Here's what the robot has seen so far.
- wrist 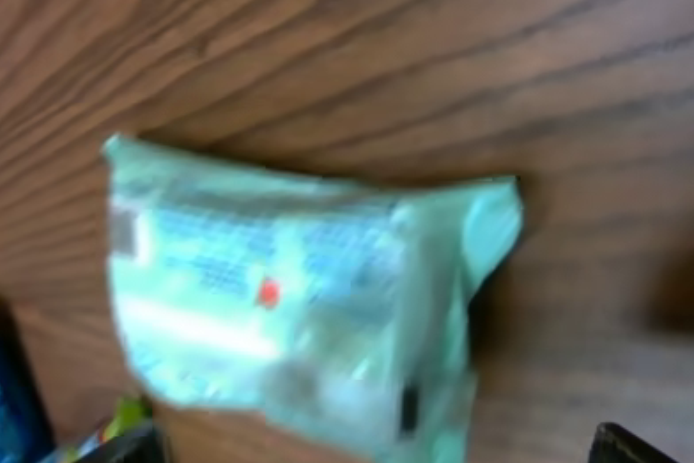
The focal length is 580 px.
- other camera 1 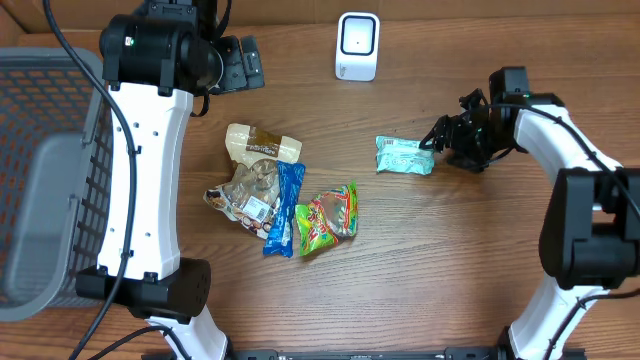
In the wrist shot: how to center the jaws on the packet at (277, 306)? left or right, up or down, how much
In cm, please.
2.0 cm to the left, 0.9 cm up
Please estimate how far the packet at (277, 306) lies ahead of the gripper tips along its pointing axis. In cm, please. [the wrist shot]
3.1 cm
